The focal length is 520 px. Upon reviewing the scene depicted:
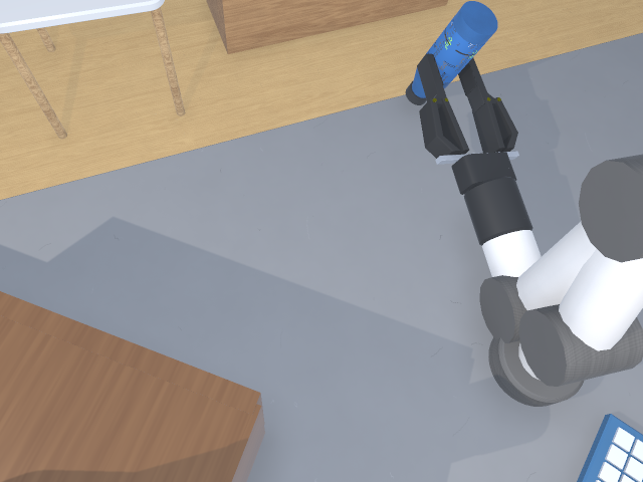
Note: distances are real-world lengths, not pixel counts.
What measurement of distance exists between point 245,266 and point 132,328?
5.22 inches

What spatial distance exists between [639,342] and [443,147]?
25.7 centimetres

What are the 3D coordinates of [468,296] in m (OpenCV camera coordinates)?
(0.161, 0.061, 0.578)

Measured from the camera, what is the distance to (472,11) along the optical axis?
554mm

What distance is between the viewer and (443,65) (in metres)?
0.594

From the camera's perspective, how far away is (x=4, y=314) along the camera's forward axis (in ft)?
1.137

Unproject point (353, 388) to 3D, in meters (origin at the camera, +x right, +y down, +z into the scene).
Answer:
(0.032, 0.147, 0.525)

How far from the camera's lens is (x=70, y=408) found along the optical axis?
12.83 inches

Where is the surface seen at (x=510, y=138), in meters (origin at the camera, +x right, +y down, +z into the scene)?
(0.211, -0.115, 0.588)

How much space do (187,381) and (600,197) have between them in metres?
0.299

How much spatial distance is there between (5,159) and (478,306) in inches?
62.73

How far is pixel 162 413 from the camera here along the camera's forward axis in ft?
1.081

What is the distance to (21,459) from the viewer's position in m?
0.311

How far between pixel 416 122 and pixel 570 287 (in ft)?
1.056

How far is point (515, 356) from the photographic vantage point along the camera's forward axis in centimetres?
51.7

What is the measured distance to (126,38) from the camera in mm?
1868

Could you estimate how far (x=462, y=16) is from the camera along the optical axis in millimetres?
546

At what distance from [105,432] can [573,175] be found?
1.953ft
